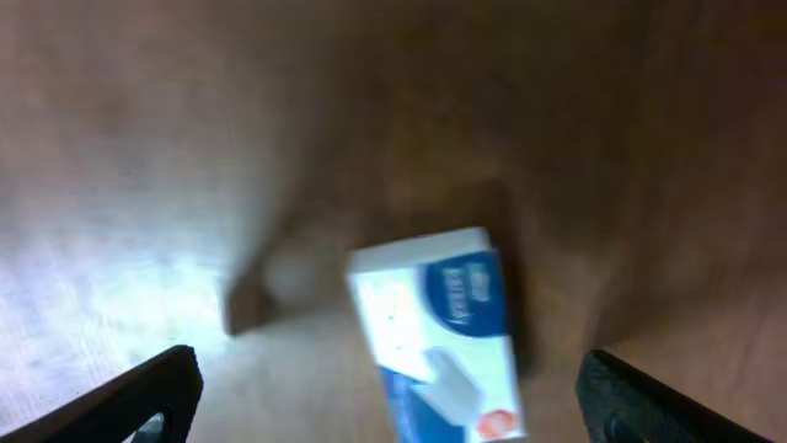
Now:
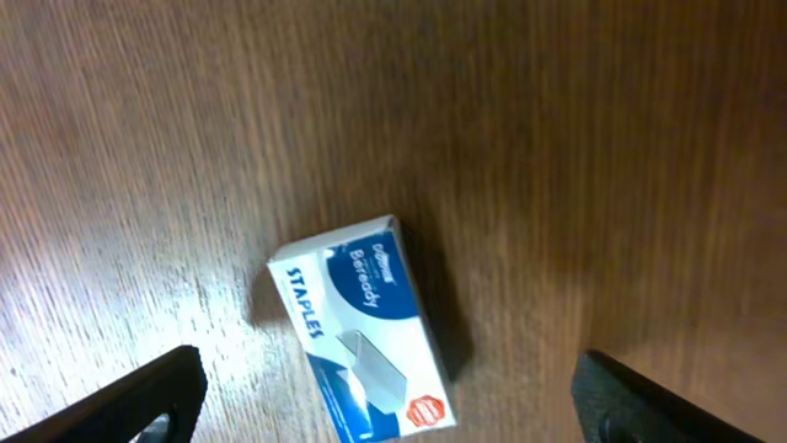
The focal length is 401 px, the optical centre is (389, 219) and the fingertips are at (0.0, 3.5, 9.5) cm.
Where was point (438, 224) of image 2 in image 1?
[521, 237]
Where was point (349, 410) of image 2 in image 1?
[418, 420]
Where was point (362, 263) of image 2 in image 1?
[457, 282]
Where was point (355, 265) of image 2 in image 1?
[448, 283]
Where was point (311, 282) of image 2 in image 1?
[398, 297]
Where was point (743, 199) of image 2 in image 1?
out of view
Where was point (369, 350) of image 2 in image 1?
[450, 366]
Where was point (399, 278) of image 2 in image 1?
[494, 299]
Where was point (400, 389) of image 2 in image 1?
[475, 404]
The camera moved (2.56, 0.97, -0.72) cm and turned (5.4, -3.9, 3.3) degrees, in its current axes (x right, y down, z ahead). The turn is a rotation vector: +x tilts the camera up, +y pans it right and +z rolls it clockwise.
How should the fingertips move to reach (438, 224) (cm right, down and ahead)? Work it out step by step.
Same point in image 1: (521, 237)
Lens distortion: small
With the camera's turn undone = (521, 237) rotated by (-5.4, 3.9, -3.3) degrees = (555, 267)
Parallax in x = 555 - 438 = 117 px
Pixels from centre = 555 - 389 = 166 px
Depth = (focal length * move right - pixels from centre * move ahead) / parallax = (401 * 2.56 - 166 * (-0.72)) / 117 = (1026.56 - (-119.52)) / 117 = 1146.08 / 117 = 9.8 cm
Right of the camera = (x - centre x) * depth / focal length = (438 - 389) * 9.8 / 401 = 1.2 cm
Down from the camera = (y - centre y) * depth / focal length = (224 - 219) * 9.8 / 401 = 0.1 cm
From the fingertips = (right, down, depth) - fingertips = (1.2, 0.1, 9.8) - (0.0, 3.5, 9.5) = (1.2, -3.4, 0.3) cm
Is that point where the fingertips would close? no
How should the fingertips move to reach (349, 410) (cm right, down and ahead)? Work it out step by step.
Same point in image 1: (418, 420)
Lens distortion: small
With the camera's turn undone = (418, 420) rotated by (-5.4, 3.9, -3.3) degrees = (461, 469)
Parallax in x = 461 - 349 = 112 px
Pixels from centre = 461 - 389 = 72 px
Depth = (focal length * move right - pixels from centre * move ahead) / parallax = (401 * 2.56 - 72 * (-0.72)) / 112 = (1026.56 - (-51.84)) / 112 = 1078.4 / 112 = 9.6 cm
Right of the camera = (x - centre x) * depth / focal length = (349 - 389) * 9.6 / 401 = -1.0 cm
Down from the camera = (y - centre y) * depth / focal length = (410 - 219) * 9.6 / 401 = 4.6 cm
From the fingertips = (right, down, depth) - fingertips = (-1.0, 4.6, 9.6) - (0.0, 3.5, 9.5) = (-1.0, 1.1, 0.1) cm
Is that point where the fingertips would close? maybe
